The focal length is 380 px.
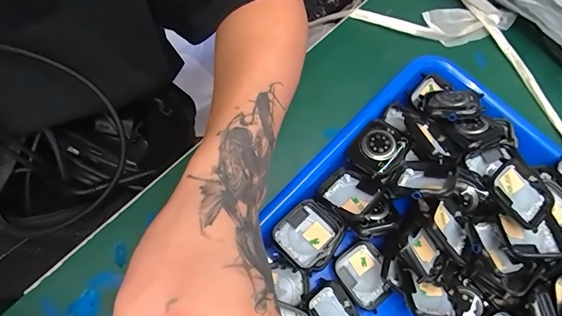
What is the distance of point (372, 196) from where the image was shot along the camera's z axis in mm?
279

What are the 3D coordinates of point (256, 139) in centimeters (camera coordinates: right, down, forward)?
(-1.4, -1.1, 22.0)

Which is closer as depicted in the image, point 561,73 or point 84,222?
point 84,222

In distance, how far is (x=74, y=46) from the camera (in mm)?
299

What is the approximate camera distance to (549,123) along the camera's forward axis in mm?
359

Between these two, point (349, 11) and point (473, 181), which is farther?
point (349, 11)

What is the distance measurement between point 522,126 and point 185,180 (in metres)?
0.283

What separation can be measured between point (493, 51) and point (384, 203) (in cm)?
22.3

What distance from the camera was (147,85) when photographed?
14.41 inches

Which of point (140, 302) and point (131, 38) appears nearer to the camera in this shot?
point (140, 302)

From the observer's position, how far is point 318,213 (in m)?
0.275

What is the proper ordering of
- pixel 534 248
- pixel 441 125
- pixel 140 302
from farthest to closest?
pixel 441 125, pixel 534 248, pixel 140 302

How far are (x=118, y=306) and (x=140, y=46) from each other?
0.743 feet

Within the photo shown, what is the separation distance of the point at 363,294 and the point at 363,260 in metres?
0.025

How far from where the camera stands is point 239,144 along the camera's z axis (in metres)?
0.211

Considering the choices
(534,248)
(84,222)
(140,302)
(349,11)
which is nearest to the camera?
(140,302)

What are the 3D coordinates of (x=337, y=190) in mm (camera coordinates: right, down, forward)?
(43, 25, 291)

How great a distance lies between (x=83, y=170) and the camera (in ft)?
1.055

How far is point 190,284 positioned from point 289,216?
12.2cm

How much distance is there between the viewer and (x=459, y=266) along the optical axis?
261 mm

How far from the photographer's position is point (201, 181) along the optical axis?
0.192 m

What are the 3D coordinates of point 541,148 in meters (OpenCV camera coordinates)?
(0.220, -0.008, 0.320)

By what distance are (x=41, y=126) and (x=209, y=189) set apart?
20.5 centimetres
